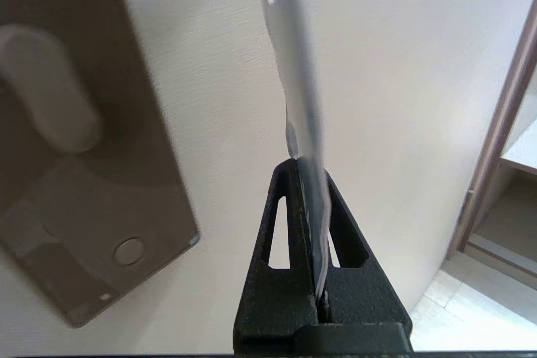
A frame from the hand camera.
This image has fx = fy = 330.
From the lens, the door handle is about thirteen centimetres away.
